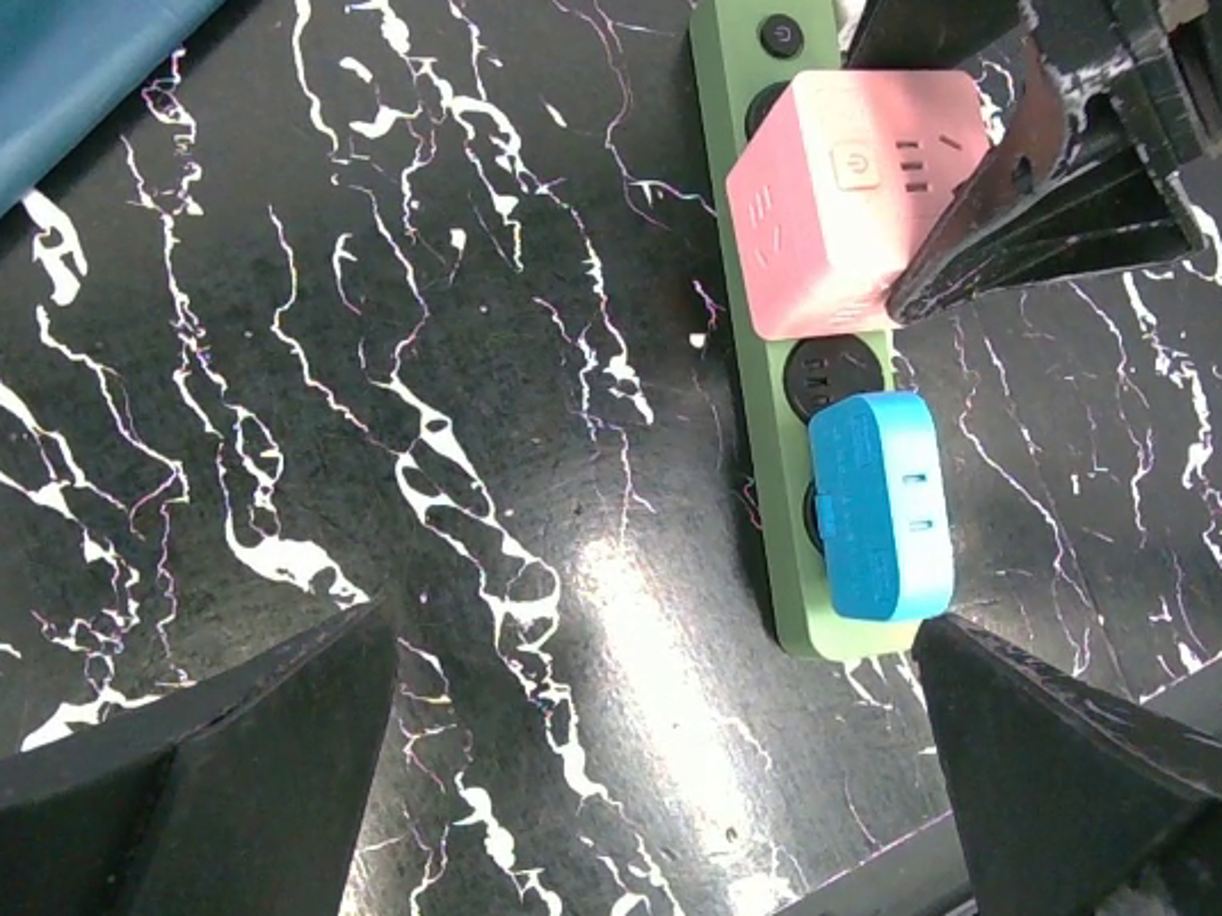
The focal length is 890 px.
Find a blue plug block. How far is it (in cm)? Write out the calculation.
Location: (882, 508)
Edge pixels: (865, 392), (896, 621)
Span in the image = √((896 − 865)² + (621 − 392)²) = 231 px
Physical span ≈ 6.3 cm
Depth = focal length × physical span / span in the image = 890 × 6.3 / 231 = 24.3 cm
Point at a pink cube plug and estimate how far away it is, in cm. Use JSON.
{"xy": [855, 199], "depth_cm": 24.0}
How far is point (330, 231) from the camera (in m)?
0.30
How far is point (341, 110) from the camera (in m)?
0.30
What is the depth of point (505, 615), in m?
0.30
